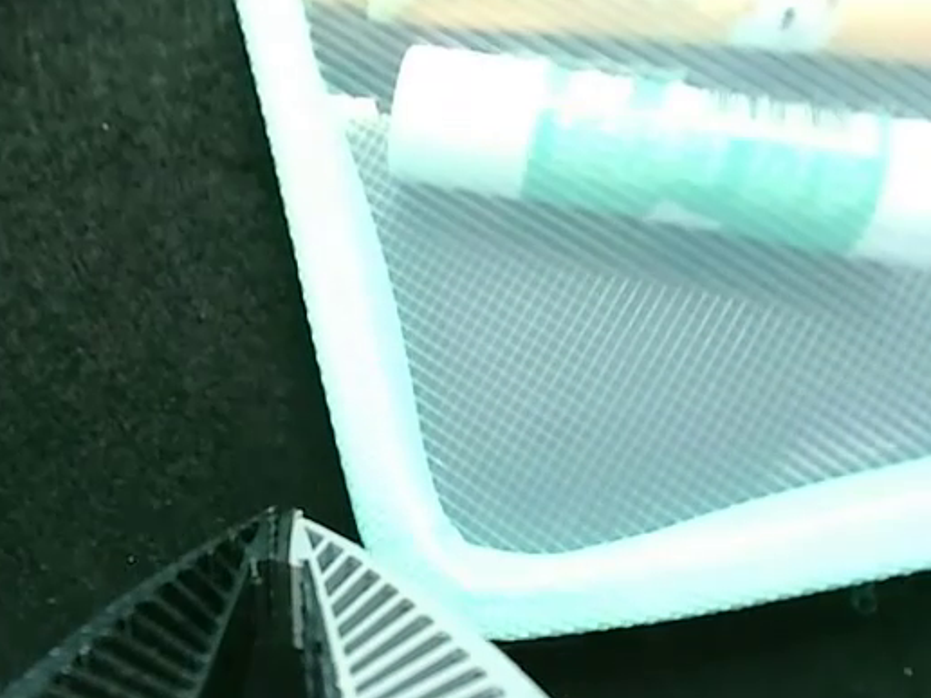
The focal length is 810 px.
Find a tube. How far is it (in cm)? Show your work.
Location: (645, 148)
Endpoints: (656, 219), (679, 80)
Apparent span = √((679 − 656)² + (219 − 80)²) = 141 px
Physical span ≈ 2.4 cm
Distance from the camera = focal length × physical span / apparent span = 810 × 2.4 / 141 = 13.8 cm
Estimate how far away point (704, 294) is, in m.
0.154
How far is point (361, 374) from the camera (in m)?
0.153
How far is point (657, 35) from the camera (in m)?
0.148
